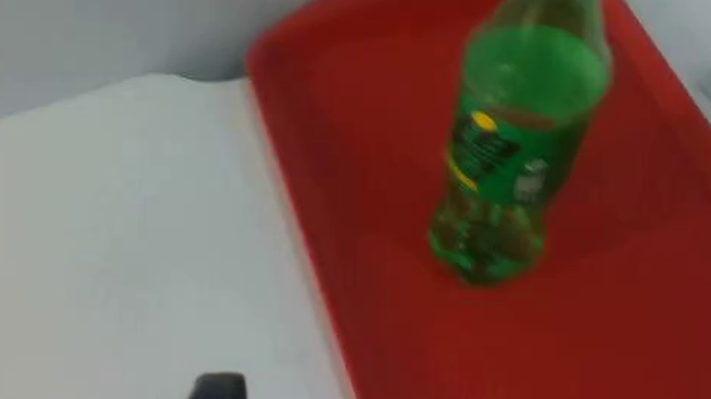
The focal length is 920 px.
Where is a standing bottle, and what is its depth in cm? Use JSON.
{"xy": [515, 152], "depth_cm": 40.1}
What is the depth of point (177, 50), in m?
0.611
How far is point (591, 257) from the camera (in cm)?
52.6
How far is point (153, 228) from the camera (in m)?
0.550
